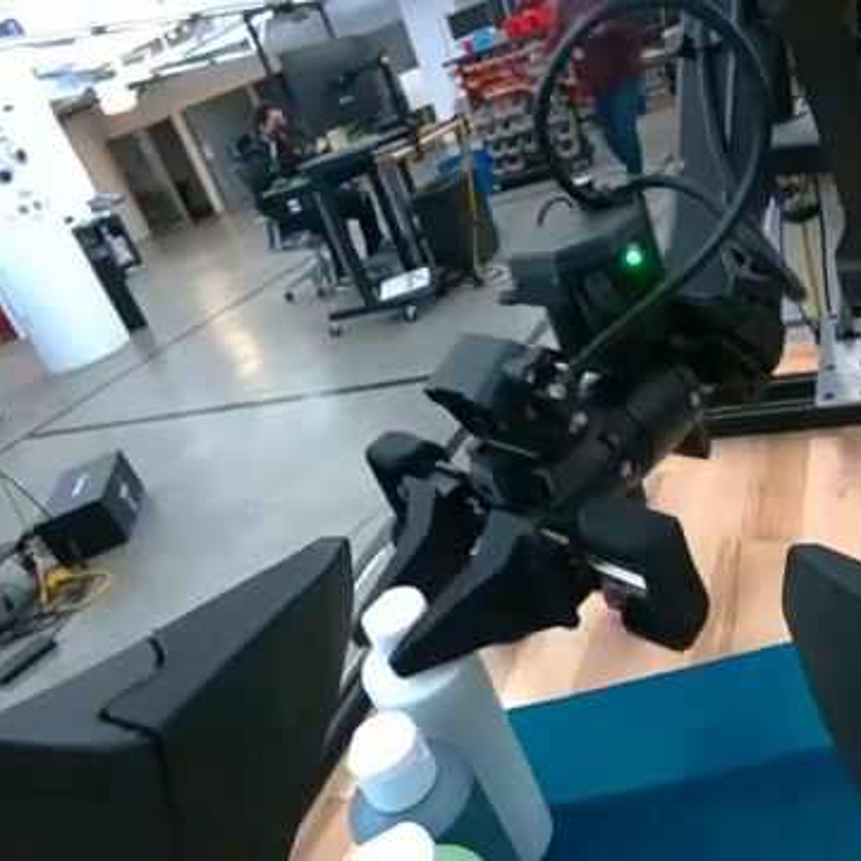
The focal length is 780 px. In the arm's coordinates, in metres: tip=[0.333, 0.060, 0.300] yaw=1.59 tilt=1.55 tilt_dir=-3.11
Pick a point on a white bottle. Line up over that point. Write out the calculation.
White bottle: at (448, 697)
Going straight down, the gripper lands: below the image
Offset right in the image ~ -0.074 m
Offset up in the image ~ 0.160 m
Image right, in the arm's axes = (cos(yaw), sin(yaw)) = (cos(1.59), sin(1.59)) = (-0.019, 1.000)
Image up, in the arm's axes = (-sin(yaw), cos(yaw)) = (-1.000, -0.019)
Move = offset right * image right + offset up * image up = -0.074 * (-0.019, 1.000) + 0.160 * (-1.000, -0.019) = (-0.159, -0.077) m
Goal = tip + move = (0.333, 0.060) + (-0.159, -0.077) = (0.174, -0.017) m
Length of the move = sqrt((-0.159)**2 + (-0.077)**2) = 0.177 m
Already lined up (within 0.02 m)? 0.177 >= 0.02, so no
